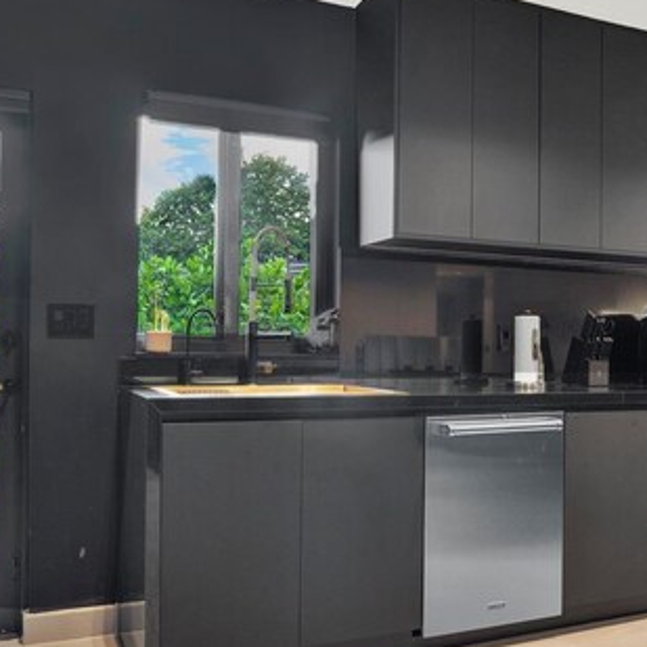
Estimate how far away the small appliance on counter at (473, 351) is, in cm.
311.3
